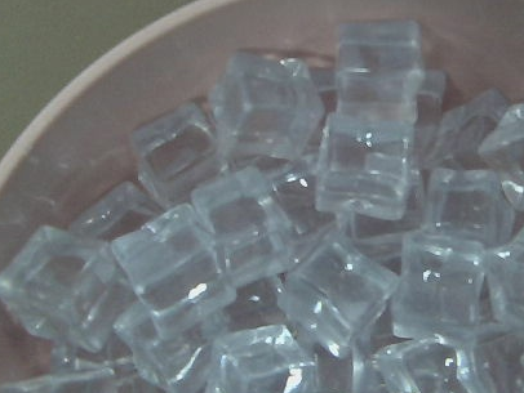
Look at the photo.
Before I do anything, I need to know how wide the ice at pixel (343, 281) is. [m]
0.026 metres
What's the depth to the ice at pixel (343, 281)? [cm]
16.5 centimetres
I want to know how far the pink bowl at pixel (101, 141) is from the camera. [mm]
158 millimetres
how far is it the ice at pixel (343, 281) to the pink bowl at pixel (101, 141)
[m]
0.075 metres
